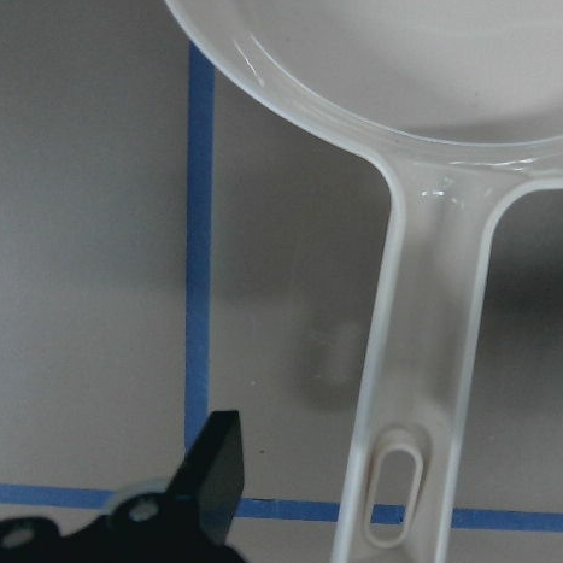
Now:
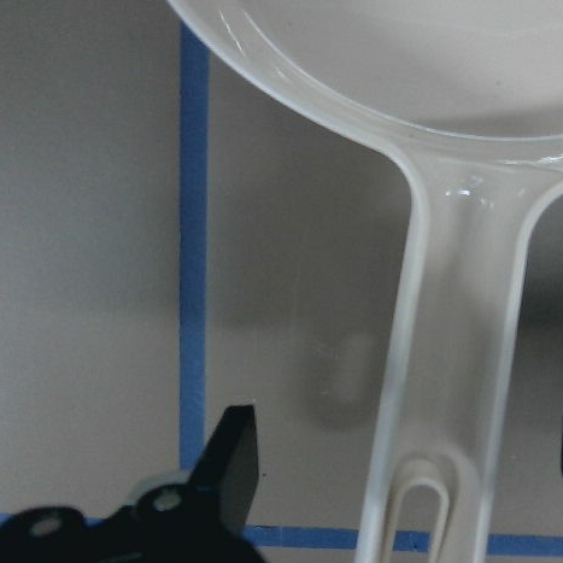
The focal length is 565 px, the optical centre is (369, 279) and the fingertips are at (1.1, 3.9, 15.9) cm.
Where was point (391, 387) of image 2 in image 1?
[371, 364]
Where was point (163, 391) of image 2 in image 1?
[169, 373]
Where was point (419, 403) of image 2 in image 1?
[397, 379]
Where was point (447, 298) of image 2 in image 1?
[423, 288]
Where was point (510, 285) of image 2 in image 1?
[475, 276]
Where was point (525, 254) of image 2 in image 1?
[489, 249]
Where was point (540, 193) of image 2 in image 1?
[504, 194]
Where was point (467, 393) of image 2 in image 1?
[441, 371]
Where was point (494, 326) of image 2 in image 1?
[463, 313]
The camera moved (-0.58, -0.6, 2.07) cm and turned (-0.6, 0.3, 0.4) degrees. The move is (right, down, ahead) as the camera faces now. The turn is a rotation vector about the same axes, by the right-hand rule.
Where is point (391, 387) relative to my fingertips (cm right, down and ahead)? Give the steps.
Match in image 1: (371, 364)
Lens distortion: small
Corrected for the turn = (371, 364) rotated by (0.6, -0.3, -0.4) degrees = (369, 358)
Parallax in y = 358 − 387 = -29 px
Pixels from centre = 358 − 279 = 79 px
Depth = (focal length × move down − pixels from centre × move ahead) ÷ parallax = (565 × (-0.6) − 79 × 2.07) ÷ (-29) = (-339 − 163.53) ÷ (-29) = -502.53 ÷ (-29) = 17.3 cm
Right of the camera = (x − centre x) × depth ÷ focal length = (391 − 369) × 17.3 ÷ 565 = 0.7 cm
Down from the camera = (y − centre y) × depth ÷ focal length = (387 − 279) × 17.3 ÷ 565 = 3.3 cm
Offset = (right, down, depth) − fingertips = (0.7, 3.3, 17.3) − (1.1, 3.9, 15.9) = (-0.4, -0.6, 1.4) cm
Would the fingertips close on that exact spot? maybe
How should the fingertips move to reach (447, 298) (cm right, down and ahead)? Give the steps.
Match in image 1: (423, 288)
Lens distortion: small
Corrected for the turn = (423, 288) rotated by (0.6, -0.3, -0.4) degrees = (420, 282)
Parallax in x = 420 − 447 = -27 px
Pixels from centre = 420 − 369 = 51 px
Depth = (focal length × move right − pixels from centre × move ahead) ÷ parallax = (565 × (-0.58) − 51 × 2.07) ÷ (-27) = (-327.7 − 105.57) ÷ (-27) = -433.27 ÷ (-27) = 16.0 cm
Right of the camera = (x − centre x) × depth ÷ focal length = (447 − 369) × 16.0 ÷ 565 = 2.2 cm
Down from the camera = (y − centre y) × depth ÷ focal length = (298 − 279) × 16.0 ÷ 565 = 0.5 cm
Offset = (right, down, depth) − fingertips = (2.2, 0.5, 16.0) − (1.1, 3.9, 15.9) = (1.1, -3.4, 0.1) cm
Would the fingertips close on that exact spot? no
